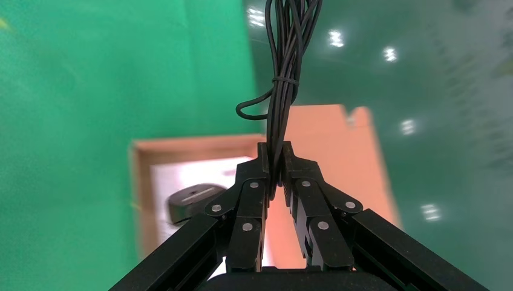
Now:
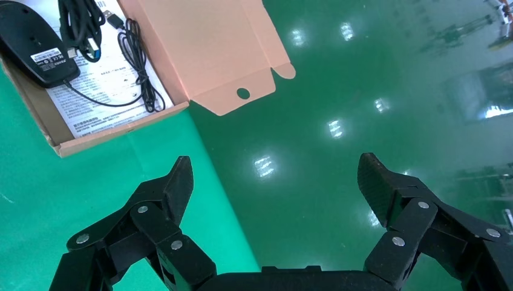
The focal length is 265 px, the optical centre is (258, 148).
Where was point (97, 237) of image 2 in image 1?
on the gripper
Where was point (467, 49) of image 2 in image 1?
out of view
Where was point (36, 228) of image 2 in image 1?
out of view
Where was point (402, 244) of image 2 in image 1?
on the gripper
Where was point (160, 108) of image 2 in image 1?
out of view
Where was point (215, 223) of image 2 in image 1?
out of view
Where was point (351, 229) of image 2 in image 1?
out of view
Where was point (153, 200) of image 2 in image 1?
on the gripper
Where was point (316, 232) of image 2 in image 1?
out of view
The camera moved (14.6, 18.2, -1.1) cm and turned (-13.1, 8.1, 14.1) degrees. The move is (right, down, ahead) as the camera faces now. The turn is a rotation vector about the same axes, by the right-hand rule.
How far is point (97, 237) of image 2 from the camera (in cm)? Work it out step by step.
In image 1: it moves with the camera, so can't triangulate
Depth ~ 8.8 cm
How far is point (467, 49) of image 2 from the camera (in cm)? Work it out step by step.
In image 1: out of view, so can't triangulate
Depth ~ 90.4 cm
